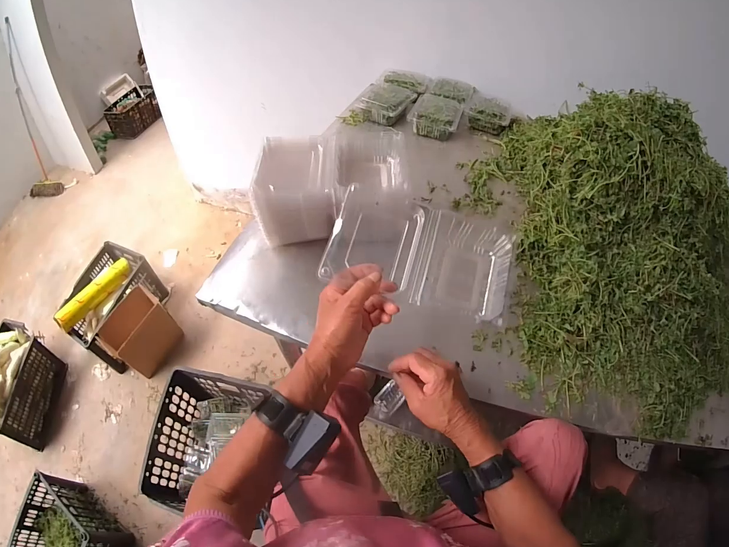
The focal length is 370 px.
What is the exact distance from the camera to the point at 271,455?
1.107ft

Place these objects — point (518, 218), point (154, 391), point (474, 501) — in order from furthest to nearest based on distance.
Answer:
point (154, 391) → point (518, 218) → point (474, 501)

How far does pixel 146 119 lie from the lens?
238.0cm

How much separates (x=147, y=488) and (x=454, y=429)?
100.8 cm

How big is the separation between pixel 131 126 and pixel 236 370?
7.194 feet

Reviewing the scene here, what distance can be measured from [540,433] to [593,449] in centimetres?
74.4

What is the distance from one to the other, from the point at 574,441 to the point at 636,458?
88.9 cm

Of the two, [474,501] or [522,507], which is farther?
[474,501]

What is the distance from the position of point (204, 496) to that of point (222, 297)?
1.102 feet

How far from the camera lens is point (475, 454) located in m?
0.38

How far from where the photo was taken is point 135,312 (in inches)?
46.45

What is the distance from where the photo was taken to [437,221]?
0.45 metres

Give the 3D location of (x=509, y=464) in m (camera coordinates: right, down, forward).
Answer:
(0.164, 0.222, 0.355)

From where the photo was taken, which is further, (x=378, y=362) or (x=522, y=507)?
(x=378, y=362)

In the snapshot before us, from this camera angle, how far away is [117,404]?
1.21 meters

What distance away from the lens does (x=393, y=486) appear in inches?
40.95

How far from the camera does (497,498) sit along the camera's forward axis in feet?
1.14

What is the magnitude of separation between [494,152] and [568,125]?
0.803 feet

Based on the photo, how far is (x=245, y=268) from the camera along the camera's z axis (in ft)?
1.92

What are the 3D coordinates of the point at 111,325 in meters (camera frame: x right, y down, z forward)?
(-0.974, 0.196, 1.141)

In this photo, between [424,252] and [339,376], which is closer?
[339,376]

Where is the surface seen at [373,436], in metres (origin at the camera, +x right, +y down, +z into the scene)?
(0.026, 0.552, 1.152)

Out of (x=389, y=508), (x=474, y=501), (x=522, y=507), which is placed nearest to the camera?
(x=522, y=507)
